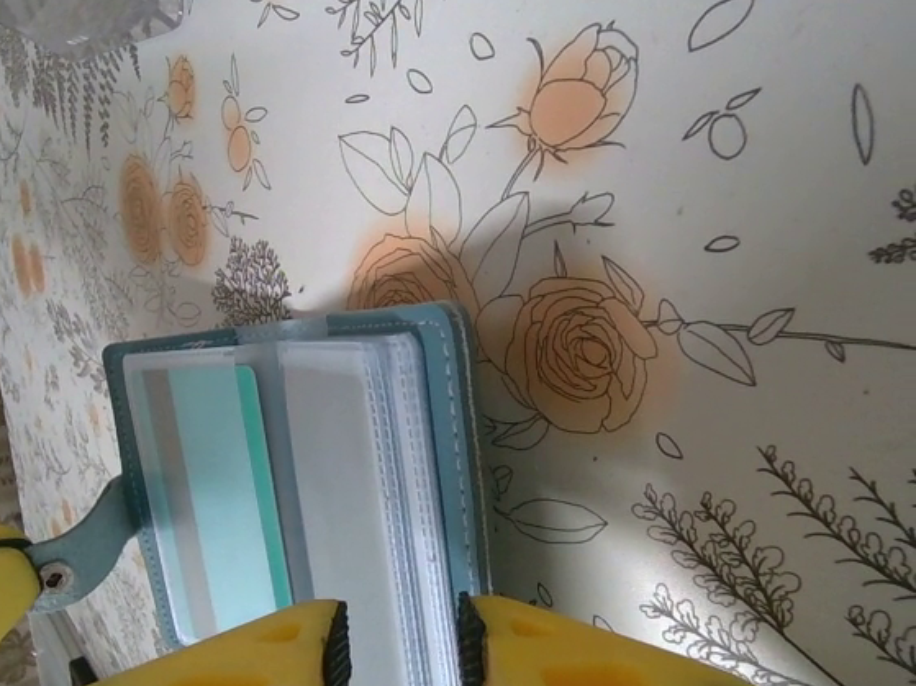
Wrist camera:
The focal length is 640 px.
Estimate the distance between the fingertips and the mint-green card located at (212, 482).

9.5 cm

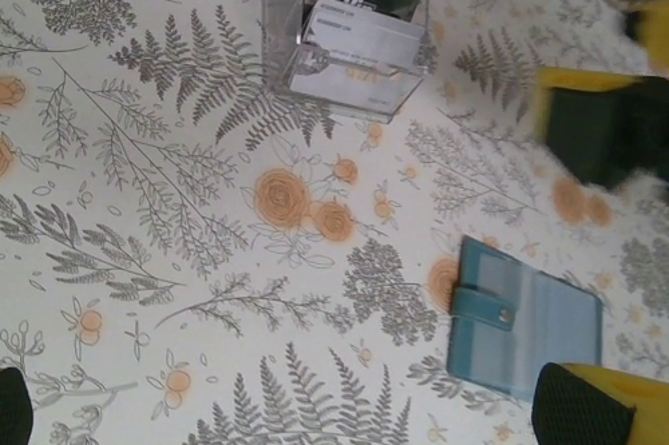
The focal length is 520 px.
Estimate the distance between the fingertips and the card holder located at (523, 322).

36.3 cm

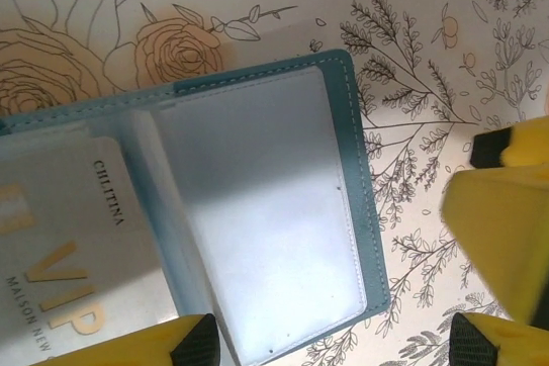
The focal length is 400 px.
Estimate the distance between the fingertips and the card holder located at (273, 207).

5.2 cm

